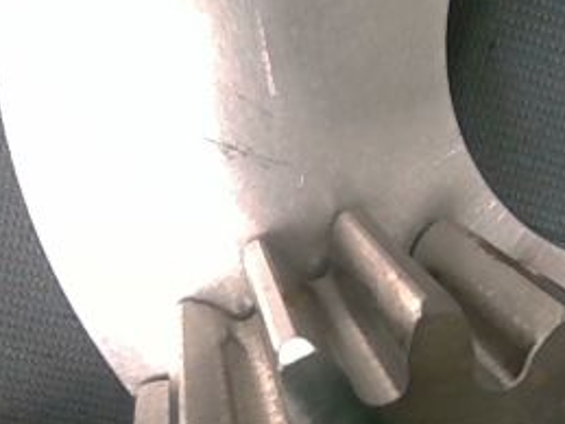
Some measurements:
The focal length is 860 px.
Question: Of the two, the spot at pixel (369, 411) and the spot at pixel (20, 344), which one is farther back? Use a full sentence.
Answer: Of the spot at pixel (369, 411) and the spot at pixel (20, 344), the more remote from the camera is the spot at pixel (20, 344).

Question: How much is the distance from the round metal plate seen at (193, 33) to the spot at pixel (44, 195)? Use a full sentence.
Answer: Measured point to point, the round metal plate seen at (193, 33) and the spot at pixel (44, 195) are 2.1 centimeters apart.

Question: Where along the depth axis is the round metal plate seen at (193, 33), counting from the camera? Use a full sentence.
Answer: Along the camera's viewing axis, the round metal plate seen at (193, 33) is 8.3 centimeters out.

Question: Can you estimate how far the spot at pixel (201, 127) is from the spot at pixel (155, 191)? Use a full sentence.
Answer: The distance separating the spot at pixel (155, 191) and the spot at pixel (201, 127) is roughly 0.8 centimeters.

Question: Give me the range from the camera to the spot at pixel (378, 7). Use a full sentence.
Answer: The spot at pixel (378, 7) appears at a camera distance of 8.4 centimeters.

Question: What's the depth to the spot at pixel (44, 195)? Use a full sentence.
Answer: Looking through the camera, the spot at pixel (44, 195) is about 8.4 centimeters away.

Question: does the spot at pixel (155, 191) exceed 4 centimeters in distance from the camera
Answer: Yes.

